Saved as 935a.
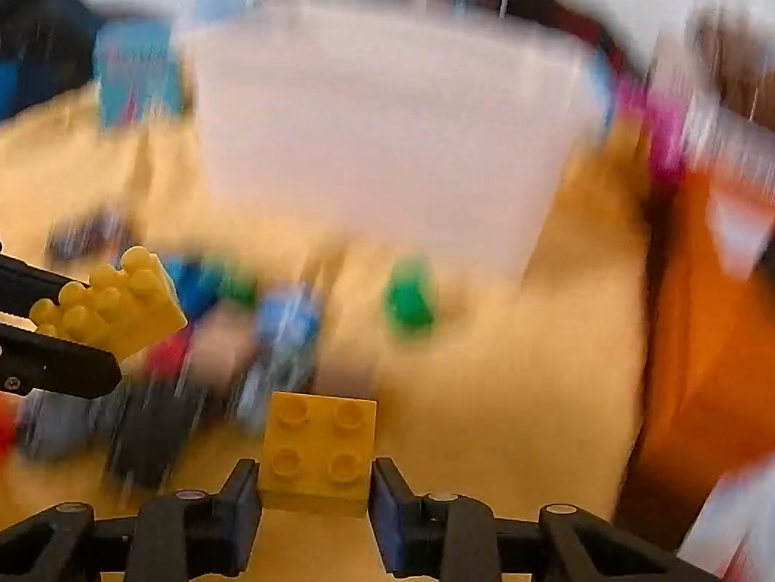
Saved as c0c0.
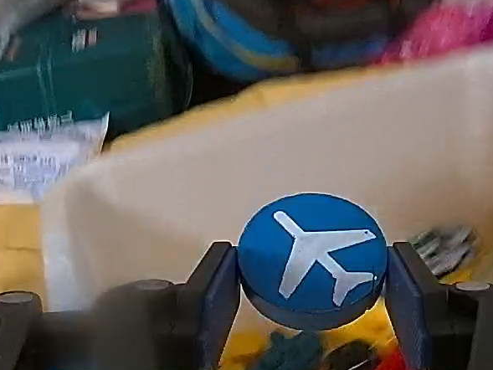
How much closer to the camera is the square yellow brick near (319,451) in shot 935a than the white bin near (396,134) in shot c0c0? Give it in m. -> 0.186
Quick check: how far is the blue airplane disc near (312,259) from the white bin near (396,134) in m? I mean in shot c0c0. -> 0.189
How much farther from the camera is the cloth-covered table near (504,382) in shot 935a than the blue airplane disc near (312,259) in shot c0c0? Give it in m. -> 0.145
